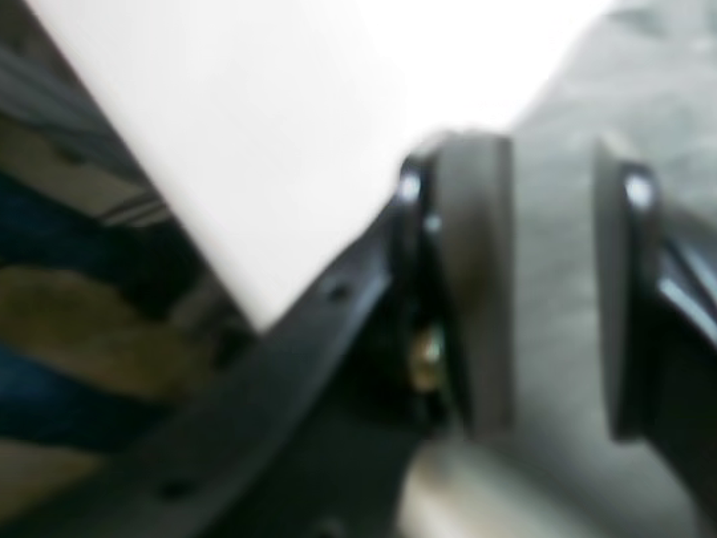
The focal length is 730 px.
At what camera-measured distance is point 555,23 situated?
0.26m

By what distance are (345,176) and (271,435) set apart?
0.730ft

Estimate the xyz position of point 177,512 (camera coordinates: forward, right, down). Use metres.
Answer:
(0.059, -0.012, 0.018)

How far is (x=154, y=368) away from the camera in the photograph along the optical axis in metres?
1.31

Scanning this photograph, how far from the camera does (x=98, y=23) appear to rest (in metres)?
0.40

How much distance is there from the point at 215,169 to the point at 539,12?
5.72 inches

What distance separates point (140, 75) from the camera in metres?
0.37

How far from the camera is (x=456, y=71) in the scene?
0.27m

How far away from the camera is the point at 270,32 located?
334 millimetres

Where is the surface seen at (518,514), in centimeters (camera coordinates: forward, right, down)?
(20.8, 4.6, 7.1)

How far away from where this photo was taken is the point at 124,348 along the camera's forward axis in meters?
1.36

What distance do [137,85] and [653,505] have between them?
29.1 centimetres

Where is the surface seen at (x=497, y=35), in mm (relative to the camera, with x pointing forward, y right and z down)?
(270, 52, -89)

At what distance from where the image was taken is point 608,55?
0.24 metres

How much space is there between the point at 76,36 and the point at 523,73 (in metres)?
0.25

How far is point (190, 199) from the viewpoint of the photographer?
1.049ft

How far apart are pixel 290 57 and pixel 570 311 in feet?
0.57
